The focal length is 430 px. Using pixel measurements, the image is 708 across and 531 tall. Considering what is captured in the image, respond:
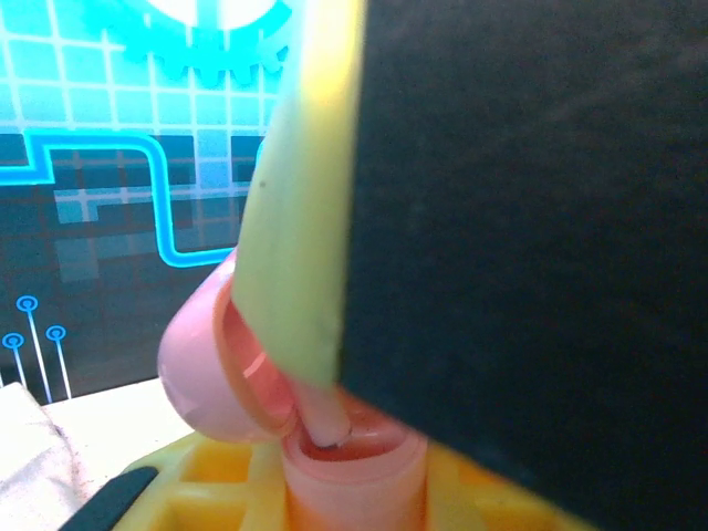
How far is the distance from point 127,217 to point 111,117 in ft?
0.332

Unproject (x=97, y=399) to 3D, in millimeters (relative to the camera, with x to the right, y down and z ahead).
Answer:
(-294, 155, 490)

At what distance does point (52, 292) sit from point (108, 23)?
0.271m

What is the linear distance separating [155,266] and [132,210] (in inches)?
2.68

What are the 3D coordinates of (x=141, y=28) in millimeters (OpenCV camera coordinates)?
(-202, -225, 405)

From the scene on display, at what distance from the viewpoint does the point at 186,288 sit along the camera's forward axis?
0.518 meters

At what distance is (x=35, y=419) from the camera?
405 millimetres

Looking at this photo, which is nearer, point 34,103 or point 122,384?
point 34,103

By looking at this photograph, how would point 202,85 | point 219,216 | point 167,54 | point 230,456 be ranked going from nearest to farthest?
point 230,456
point 167,54
point 202,85
point 219,216

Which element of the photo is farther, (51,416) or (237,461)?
(51,416)

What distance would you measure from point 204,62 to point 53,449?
394 millimetres

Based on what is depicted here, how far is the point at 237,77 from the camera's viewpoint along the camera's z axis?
1.524ft

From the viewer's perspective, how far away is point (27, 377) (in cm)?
46.0

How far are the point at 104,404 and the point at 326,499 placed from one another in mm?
528

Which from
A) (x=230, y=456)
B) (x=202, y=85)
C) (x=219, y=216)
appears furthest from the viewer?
(x=219, y=216)

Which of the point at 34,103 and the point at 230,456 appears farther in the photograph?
the point at 34,103

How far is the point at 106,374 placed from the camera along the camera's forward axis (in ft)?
1.650

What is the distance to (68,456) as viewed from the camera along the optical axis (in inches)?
14.84

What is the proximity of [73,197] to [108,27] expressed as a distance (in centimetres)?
16.5

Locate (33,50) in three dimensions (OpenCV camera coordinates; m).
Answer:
(-0.279, -0.187, 0.372)

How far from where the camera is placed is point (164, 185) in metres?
0.465

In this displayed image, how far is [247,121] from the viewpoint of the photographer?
1.598 feet

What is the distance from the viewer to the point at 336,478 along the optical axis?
52 mm
